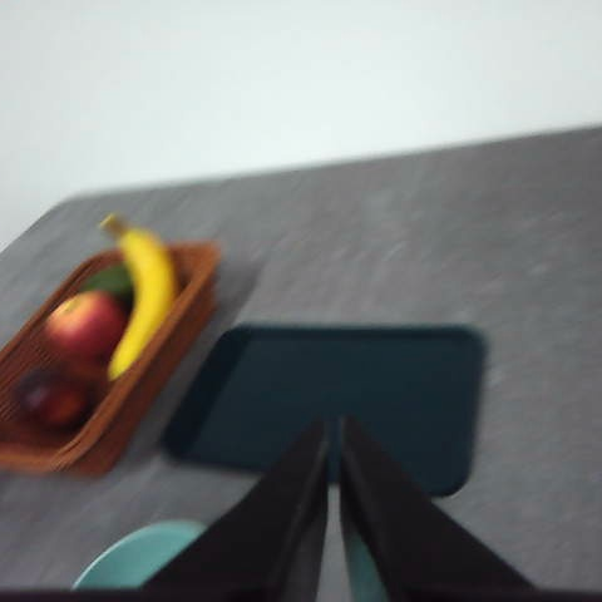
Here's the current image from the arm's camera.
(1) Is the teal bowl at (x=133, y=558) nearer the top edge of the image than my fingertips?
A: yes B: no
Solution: B
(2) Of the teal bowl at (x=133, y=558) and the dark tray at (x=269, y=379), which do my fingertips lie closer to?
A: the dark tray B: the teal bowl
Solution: B
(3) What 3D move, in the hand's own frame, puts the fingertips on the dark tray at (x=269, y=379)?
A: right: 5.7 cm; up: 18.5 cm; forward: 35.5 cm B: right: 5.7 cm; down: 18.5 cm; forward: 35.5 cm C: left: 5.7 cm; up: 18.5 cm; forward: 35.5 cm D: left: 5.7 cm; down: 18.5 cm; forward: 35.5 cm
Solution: D
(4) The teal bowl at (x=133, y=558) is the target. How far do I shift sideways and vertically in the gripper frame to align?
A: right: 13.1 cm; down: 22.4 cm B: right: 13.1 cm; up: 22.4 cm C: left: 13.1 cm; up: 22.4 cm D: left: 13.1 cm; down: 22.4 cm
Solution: D
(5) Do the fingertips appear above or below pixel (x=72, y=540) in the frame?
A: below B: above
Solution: B
